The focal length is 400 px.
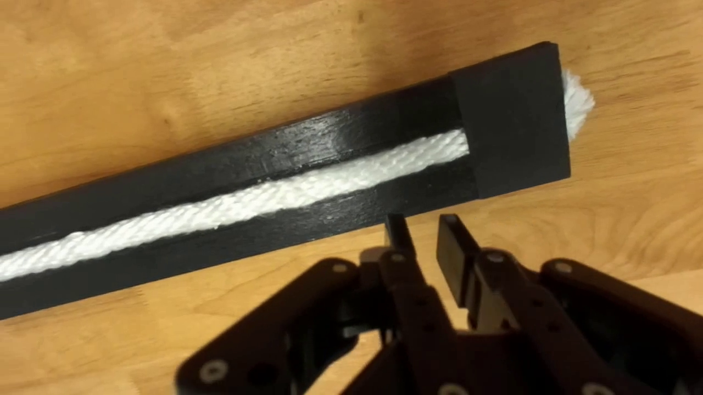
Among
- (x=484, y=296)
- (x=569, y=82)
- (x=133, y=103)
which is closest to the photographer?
(x=484, y=296)

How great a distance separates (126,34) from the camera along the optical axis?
249 millimetres

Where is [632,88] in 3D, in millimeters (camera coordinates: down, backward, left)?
(-68, -246, -170)

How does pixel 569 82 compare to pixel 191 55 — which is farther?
pixel 191 55

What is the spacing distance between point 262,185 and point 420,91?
0.097m

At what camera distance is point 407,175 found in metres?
0.215

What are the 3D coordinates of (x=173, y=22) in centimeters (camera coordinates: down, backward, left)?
(-10.8, -24.5, 10.9)

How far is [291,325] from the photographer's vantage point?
3.75 inches

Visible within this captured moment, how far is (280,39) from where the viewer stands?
246mm

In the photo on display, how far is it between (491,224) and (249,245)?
0.166 metres

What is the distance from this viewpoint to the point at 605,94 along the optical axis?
248 millimetres

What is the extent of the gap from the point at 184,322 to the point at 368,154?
0.742 feet

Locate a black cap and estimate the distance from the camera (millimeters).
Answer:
(519,120), 203 millimeters

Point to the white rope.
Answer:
(274, 192)

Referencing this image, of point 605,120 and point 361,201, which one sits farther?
point 605,120

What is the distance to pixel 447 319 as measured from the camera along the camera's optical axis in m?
0.092

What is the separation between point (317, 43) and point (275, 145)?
0.076m

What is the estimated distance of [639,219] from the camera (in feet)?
0.909

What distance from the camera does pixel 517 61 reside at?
0.635 feet
